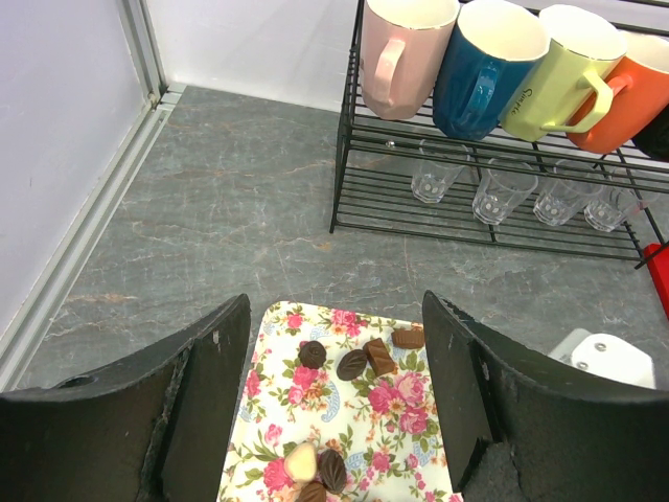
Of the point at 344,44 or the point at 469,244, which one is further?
the point at 344,44

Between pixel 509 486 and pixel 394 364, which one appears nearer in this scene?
pixel 509 486

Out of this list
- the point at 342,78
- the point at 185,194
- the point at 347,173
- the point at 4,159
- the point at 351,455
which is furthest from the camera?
the point at 342,78

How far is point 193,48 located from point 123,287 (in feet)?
1.288

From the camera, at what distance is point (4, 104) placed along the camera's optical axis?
39.9 cm

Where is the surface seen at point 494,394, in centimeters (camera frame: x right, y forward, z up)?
(3.1, 8.1, -2.8)

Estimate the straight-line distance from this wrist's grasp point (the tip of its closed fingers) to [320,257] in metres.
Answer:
0.348

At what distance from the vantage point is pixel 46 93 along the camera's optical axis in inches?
17.76

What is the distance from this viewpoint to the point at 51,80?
0.455 metres

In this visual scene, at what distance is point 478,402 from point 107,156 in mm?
640

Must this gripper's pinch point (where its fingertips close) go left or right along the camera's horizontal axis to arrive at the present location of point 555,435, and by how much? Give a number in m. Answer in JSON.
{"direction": "right", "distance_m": 0.033}

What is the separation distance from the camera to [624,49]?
1.189 feet

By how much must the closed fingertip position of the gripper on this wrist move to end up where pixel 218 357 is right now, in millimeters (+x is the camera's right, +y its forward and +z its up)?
(-30, -41, -9)

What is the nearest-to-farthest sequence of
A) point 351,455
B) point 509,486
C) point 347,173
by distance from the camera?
point 509,486 → point 351,455 → point 347,173

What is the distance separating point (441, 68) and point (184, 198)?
1.120 ft

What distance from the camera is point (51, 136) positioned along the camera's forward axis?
469mm

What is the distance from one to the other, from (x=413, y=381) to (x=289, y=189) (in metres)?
0.291

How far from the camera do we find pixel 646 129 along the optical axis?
439 mm

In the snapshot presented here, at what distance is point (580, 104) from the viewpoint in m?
0.391

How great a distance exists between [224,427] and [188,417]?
30mm

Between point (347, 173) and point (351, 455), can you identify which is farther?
point (347, 173)

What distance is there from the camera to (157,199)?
515 millimetres

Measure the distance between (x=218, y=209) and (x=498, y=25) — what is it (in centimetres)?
36.4

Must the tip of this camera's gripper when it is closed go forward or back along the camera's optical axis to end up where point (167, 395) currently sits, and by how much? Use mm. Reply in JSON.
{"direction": "back", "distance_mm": 73}

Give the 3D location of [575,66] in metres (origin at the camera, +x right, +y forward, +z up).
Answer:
(0.206, 0.356, 0.164)

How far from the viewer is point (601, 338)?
0.251 metres

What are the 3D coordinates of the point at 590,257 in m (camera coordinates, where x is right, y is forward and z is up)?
(0.340, 0.553, -0.007)
